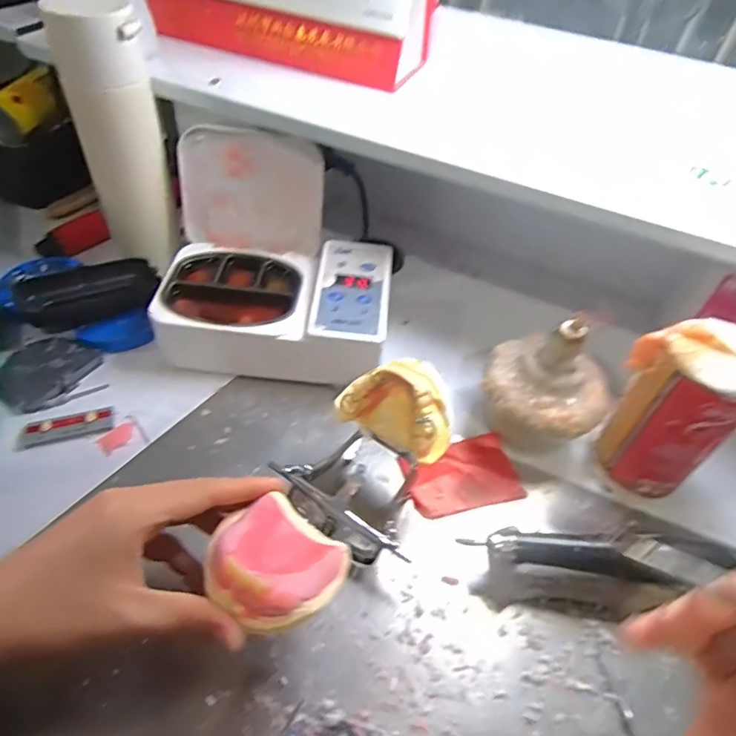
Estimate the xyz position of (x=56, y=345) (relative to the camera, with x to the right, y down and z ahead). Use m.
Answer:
(-0.259, -0.019, 0.450)

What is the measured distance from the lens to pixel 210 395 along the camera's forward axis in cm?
44.1

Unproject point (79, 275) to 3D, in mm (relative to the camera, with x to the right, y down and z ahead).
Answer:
(-252, -81, 473)

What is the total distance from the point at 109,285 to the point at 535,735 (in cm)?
46.5

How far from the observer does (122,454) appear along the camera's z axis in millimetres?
395

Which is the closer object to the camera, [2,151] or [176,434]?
[176,434]

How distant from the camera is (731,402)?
318mm

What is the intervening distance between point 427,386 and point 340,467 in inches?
4.06

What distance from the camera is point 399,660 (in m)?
0.320

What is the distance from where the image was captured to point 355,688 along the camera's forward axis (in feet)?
1.006

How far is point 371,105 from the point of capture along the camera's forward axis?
516 millimetres

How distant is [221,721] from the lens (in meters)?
0.292

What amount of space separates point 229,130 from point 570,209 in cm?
28.3

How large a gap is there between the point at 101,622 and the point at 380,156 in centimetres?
35.8

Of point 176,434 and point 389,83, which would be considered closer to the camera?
point 176,434

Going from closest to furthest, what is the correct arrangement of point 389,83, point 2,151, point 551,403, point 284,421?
point 551,403 → point 284,421 → point 389,83 → point 2,151

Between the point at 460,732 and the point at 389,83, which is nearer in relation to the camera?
the point at 460,732

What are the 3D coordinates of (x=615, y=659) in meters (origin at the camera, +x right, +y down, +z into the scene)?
(0.149, 0.176, 0.326)

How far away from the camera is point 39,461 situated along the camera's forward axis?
37.9cm

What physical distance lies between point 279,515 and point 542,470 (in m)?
0.218

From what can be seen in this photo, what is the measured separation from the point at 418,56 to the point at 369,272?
21.3 cm

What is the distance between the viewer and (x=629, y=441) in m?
0.377

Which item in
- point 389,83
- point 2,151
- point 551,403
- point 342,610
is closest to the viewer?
point 342,610
